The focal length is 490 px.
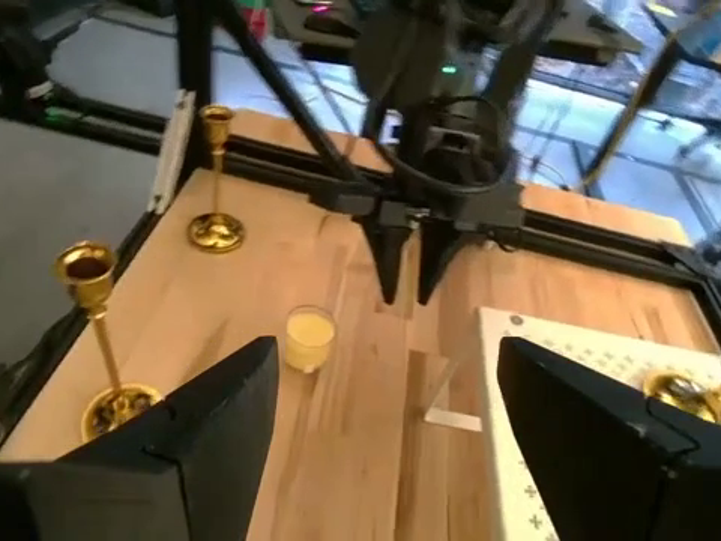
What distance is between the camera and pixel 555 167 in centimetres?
266.8

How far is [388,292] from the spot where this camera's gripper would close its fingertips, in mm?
299

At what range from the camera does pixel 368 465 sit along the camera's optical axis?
423mm

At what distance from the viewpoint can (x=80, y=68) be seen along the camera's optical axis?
2.466m

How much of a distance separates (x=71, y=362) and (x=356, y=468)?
27.2cm

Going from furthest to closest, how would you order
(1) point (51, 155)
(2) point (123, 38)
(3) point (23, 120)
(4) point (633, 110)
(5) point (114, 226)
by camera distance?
(2) point (123, 38) > (4) point (633, 110) > (1) point (51, 155) > (5) point (114, 226) > (3) point (23, 120)

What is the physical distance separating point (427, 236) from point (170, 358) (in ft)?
0.868

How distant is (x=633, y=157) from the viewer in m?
2.974

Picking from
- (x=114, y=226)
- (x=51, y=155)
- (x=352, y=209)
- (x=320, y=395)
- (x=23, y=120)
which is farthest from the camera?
(x=51, y=155)

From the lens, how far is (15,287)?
4.842 feet

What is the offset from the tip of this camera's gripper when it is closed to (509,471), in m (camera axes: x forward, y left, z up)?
(0.169, -0.077, -0.096)

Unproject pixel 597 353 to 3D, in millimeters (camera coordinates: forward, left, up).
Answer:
(358, -173, -61)

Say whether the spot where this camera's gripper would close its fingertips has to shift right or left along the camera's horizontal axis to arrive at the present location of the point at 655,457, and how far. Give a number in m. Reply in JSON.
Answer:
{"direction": "right", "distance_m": 0.028}

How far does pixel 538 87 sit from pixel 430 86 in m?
3.505

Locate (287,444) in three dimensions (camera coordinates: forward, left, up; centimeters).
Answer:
(42.2, 6.4, -15.1)

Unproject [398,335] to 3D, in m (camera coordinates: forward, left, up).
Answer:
(0.532, -0.041, -0.071)

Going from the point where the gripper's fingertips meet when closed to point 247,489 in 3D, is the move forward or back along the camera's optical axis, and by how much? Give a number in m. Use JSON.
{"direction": "back", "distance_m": 0.027}

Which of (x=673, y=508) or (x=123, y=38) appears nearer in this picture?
(x=673, y=508)

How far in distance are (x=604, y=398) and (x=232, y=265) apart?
51.4 cm

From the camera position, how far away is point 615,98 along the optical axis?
11.009 ft

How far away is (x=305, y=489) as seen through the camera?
397mm

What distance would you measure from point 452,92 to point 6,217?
1.860 metres

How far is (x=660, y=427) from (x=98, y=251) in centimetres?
28.9

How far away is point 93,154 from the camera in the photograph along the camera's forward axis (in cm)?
200.9

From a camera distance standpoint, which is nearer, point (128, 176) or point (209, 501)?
point (209, 501)

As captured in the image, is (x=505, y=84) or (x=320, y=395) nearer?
(x=320, y=395)

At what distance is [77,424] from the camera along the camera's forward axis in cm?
39.4
